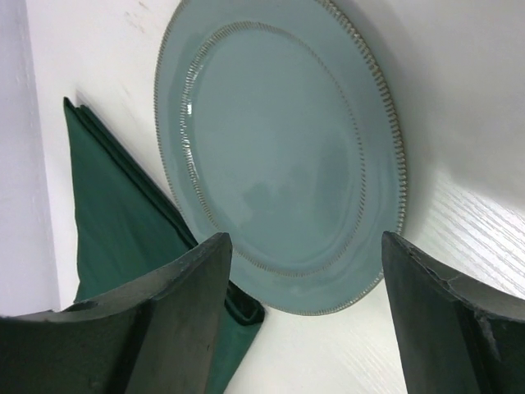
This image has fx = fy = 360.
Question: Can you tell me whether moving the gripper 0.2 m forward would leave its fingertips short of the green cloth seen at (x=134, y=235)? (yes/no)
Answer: no

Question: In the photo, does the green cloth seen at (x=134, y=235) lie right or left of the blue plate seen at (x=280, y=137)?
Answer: left

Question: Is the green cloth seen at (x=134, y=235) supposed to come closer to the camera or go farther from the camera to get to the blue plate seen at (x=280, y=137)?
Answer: closer

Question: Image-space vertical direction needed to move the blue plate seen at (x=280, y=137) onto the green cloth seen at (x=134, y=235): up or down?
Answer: down

